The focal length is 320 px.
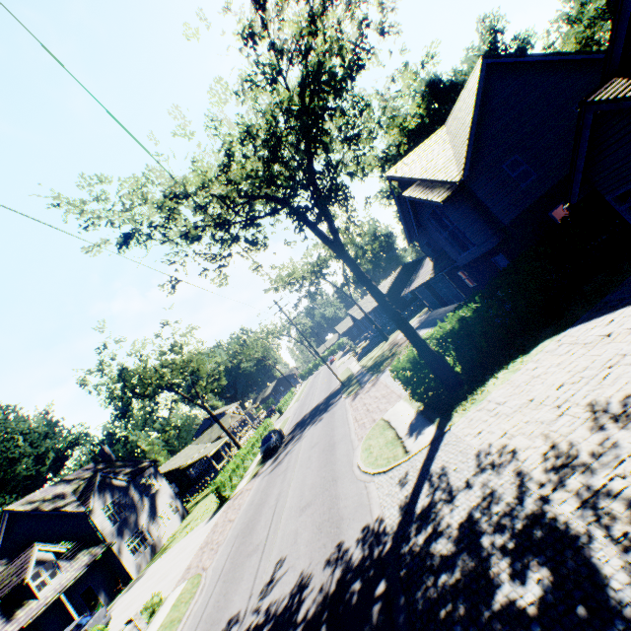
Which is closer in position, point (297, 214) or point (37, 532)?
point (297, 214)

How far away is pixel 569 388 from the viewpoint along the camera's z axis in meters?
7.91

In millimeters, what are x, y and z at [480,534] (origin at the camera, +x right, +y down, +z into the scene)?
(3161, 4199, 6039)

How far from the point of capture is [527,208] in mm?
16828

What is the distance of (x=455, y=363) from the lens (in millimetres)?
13992

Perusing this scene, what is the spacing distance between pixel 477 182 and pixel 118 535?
1499 inches

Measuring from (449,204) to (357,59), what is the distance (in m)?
10.8

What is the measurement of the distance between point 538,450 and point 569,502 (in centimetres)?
161

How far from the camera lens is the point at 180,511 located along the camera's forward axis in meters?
35.0

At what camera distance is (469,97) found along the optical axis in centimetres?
1791

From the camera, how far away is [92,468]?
3456cm

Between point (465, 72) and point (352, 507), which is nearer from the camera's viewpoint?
point (352, 507)

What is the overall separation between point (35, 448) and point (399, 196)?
73.3m

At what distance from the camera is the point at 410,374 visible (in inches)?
521

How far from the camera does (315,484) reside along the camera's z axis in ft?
48.5

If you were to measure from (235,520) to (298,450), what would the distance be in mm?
6142

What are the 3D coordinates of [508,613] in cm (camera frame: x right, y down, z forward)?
(279, 431, 456)

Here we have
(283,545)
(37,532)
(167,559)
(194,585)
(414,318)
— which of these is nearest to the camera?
(283,545)

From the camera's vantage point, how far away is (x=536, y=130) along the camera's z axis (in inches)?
676

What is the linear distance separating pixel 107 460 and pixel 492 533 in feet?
142

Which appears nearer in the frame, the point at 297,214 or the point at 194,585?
the point at 297,214

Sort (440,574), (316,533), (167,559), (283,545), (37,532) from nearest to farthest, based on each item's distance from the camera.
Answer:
(440,574) → (316,533) → (283,545) → (167,559) → (37,532)

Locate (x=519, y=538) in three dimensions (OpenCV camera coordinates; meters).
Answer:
(3.52, 3.86, 5.45)
